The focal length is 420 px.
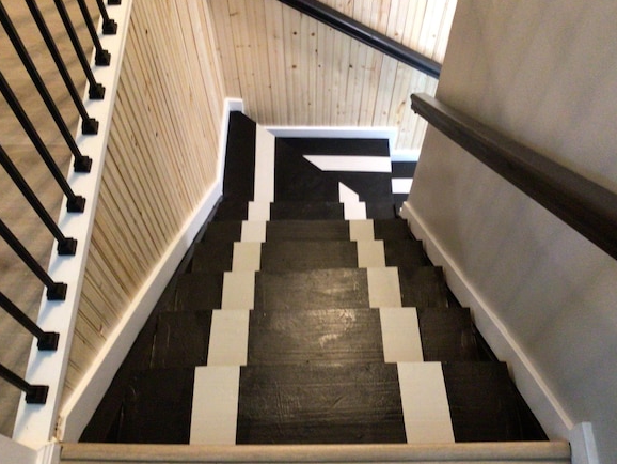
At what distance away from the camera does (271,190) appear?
325 cm

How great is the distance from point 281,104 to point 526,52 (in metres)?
2.54

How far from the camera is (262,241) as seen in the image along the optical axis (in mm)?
2283

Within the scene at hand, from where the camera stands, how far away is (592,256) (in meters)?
0.88

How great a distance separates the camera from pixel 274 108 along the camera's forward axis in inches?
138

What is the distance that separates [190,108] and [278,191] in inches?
42.8

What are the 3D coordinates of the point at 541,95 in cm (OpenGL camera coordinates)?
(58, 34, -106)

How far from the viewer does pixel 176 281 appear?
1.81m

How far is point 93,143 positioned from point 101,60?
29 centimetres

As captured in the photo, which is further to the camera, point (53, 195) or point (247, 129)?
point (247, 129)

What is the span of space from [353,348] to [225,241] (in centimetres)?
108

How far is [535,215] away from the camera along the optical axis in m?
1.09

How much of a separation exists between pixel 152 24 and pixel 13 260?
1.10 m

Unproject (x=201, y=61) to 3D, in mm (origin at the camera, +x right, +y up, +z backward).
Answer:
(-652, 1034, -2585)

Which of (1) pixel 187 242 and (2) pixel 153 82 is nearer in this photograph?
(2) pixel 153 82

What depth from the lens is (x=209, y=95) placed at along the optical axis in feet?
9.27

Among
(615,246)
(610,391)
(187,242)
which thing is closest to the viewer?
(615,246)

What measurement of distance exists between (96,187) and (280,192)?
6.93 ft

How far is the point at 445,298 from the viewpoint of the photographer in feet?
5.60

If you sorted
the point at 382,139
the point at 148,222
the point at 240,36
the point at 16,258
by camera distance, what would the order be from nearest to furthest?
the point at 16,258 → the point at 148,222 → the point at 240,36 → the point at 382,139

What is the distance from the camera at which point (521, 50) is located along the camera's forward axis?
45.5 inches

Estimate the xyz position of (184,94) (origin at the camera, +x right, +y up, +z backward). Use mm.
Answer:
(-637, 702, -2175)

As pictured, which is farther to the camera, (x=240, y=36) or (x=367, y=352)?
(x=240, y=36)
